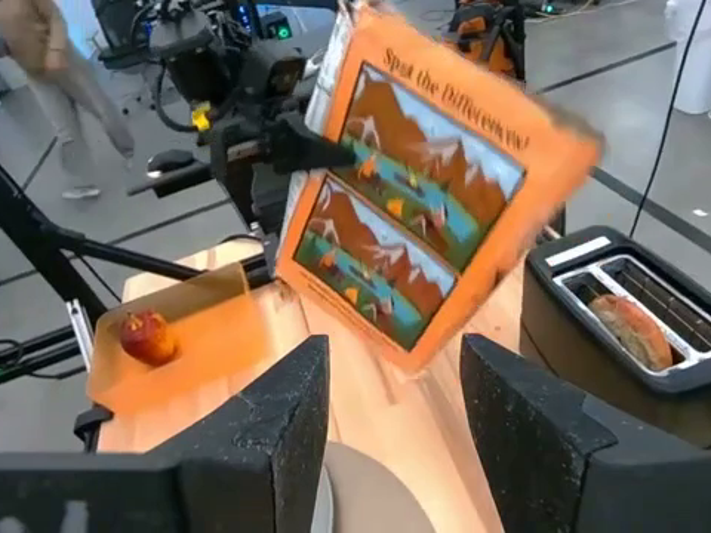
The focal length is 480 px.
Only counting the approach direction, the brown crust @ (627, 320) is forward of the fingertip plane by 11.1 in.
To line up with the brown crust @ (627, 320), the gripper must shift right.
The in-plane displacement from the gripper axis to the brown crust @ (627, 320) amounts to 9.1 in to the right and 5.3 in down.
